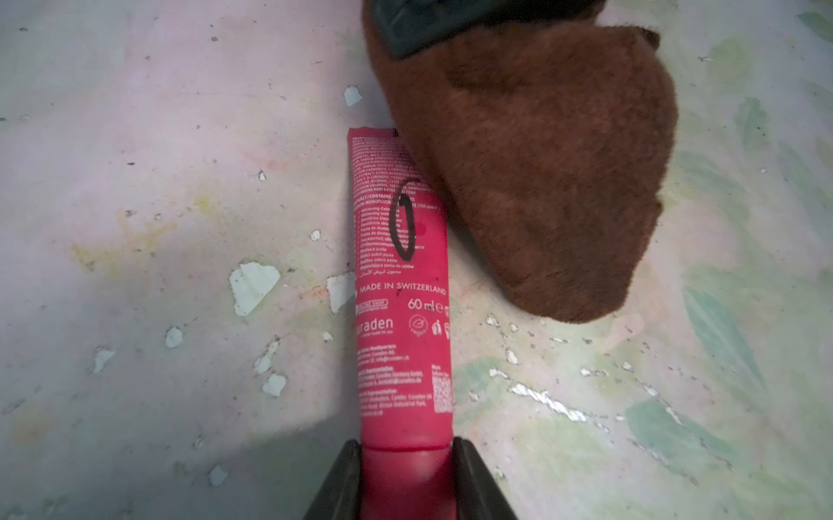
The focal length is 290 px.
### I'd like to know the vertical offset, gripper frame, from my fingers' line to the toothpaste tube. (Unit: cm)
3.4 up

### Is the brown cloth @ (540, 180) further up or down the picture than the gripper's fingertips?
up

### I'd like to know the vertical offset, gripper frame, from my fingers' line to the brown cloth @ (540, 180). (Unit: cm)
7.1 up

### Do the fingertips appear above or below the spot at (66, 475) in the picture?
above

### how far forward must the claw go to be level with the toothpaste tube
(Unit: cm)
1.8

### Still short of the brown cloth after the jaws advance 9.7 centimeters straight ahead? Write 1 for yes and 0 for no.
0

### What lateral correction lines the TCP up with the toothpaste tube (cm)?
0.2 left

